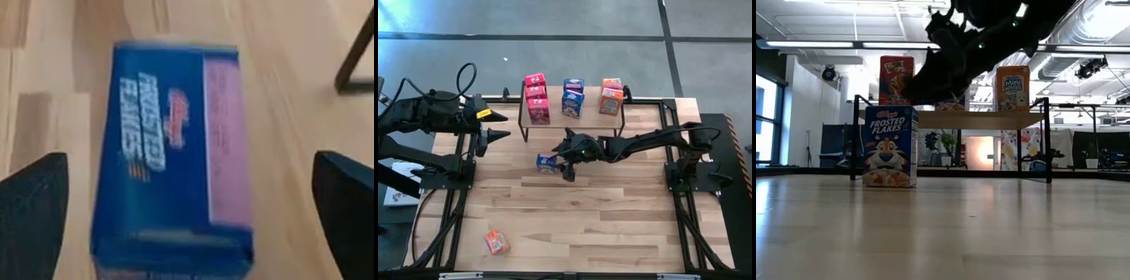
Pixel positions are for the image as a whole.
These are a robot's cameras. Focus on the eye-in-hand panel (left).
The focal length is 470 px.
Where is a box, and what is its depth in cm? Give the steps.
Position in the image: (172, 165)
Edge pixels: (96, 195), (248, 195)
Size in the image = 248 − 96 = 152 px
Real size ≈ 4.0 cm
Distance = focal length × real size ÷ size in the image = 470 × 4.0 ÷ 152 = 12.4 cm
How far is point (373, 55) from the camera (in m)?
0.323
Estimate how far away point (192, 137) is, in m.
0.130
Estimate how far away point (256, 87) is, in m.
0.302
